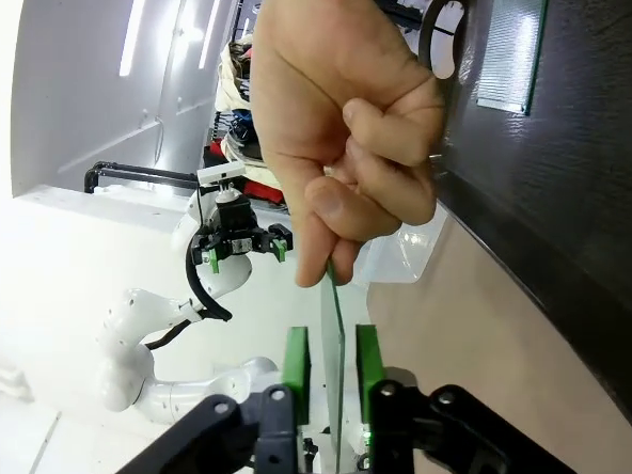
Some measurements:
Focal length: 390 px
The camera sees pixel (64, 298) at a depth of 188.8 cm.
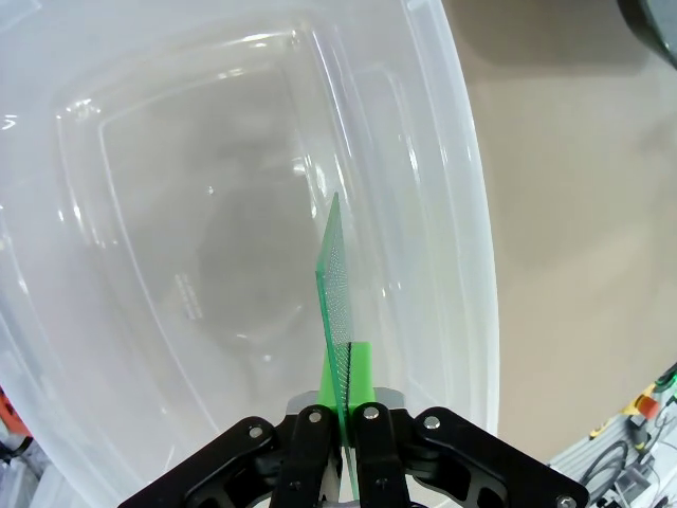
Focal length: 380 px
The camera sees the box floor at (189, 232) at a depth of 21.5 cm.
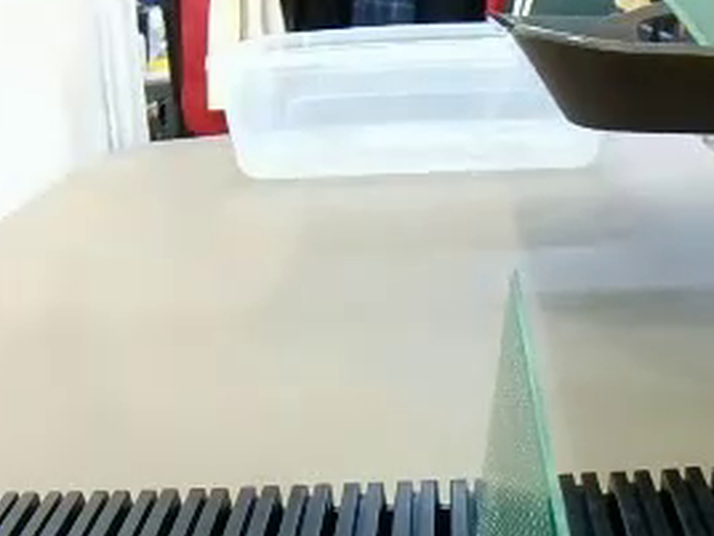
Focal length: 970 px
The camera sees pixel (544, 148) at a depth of 75.0 cm.
